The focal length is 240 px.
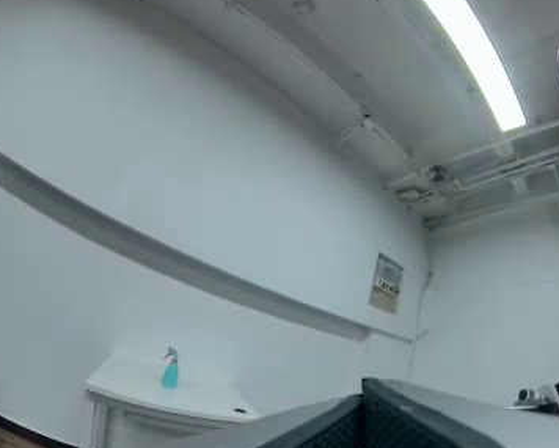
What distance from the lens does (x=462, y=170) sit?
6.783 ft

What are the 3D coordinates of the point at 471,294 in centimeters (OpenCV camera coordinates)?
(190.9, 68.2, 179.1)

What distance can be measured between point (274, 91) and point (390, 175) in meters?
1.443

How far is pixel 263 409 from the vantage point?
4.813ft

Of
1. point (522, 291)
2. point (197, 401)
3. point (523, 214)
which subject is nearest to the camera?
point (197, 401)

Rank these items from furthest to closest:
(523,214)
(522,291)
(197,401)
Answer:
(523,214)
(522,291)
(197,401)

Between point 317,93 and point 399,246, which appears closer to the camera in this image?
point 317,93

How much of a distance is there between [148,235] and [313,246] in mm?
1126

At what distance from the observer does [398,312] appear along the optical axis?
208.7cm

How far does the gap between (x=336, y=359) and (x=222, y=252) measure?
52.24 inches

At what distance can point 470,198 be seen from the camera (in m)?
2.303

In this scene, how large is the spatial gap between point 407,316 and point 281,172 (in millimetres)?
1926

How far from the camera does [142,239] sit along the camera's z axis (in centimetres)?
150.1

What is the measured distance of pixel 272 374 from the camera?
157.6 cm

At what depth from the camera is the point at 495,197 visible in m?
2.015

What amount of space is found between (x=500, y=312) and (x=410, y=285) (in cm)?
100.5

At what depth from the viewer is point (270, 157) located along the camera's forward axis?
1.890 meters

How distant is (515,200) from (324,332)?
2.524 metres

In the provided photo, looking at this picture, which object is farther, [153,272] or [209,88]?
[209,88]

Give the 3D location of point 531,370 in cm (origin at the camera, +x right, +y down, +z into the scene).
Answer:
(191.2, 112.8, 93.7)

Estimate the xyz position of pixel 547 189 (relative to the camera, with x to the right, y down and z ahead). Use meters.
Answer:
(2.677, -0.515, 1.474)

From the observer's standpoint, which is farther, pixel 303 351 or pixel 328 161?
pixel 328 161

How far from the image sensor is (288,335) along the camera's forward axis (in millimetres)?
1718
